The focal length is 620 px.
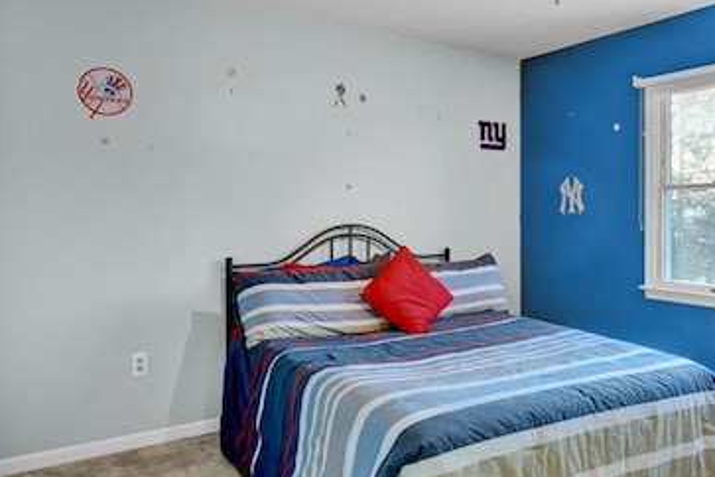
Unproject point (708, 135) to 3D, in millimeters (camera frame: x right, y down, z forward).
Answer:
(2087, -612, 3383)

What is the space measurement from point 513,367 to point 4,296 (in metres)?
2.43

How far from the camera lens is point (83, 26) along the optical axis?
11.1 ft

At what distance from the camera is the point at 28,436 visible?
3.36 m

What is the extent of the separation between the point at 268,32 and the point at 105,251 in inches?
60.8

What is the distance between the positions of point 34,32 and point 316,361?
2145 mm

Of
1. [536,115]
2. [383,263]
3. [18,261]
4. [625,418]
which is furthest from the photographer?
[536,115]

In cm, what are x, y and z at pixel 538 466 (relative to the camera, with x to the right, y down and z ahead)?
(63, 77, 210)

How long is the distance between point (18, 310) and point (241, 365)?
1.07 metres

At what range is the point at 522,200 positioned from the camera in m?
4.79

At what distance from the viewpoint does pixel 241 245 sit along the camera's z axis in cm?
381

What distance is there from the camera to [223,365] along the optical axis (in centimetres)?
379

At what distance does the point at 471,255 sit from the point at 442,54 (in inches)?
59.2

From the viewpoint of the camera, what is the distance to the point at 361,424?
218 cm

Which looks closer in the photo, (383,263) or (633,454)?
(633,454)

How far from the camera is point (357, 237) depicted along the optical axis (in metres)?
4.12

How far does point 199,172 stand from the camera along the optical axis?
12.0ft

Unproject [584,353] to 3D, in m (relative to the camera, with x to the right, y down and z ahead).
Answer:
(1.04, 0.53, 2.75)

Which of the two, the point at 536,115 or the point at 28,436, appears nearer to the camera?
the point at 28,436

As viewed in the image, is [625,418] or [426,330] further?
[426,330]

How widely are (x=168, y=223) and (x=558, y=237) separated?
265cm

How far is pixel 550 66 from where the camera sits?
4459mm

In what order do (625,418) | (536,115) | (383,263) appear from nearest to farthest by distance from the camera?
(625,418), (383,263), (536,115)
